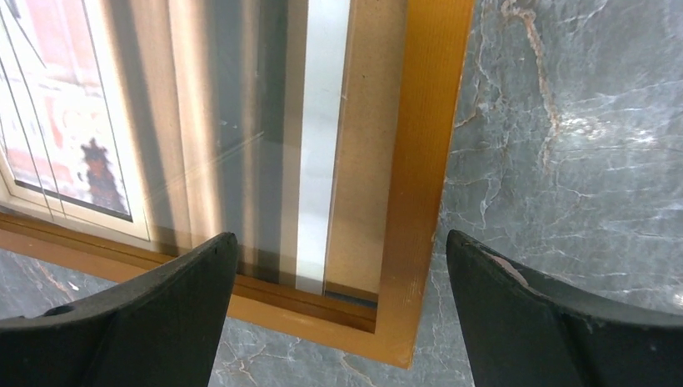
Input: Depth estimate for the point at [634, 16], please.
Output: About 11.2cm.
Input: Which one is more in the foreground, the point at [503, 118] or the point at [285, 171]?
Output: The point at [503, 118].
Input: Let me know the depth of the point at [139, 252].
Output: About 24.6cm.
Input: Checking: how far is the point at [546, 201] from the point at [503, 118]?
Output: About 4.0cm.
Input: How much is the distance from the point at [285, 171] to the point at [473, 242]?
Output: About 9.8cm.
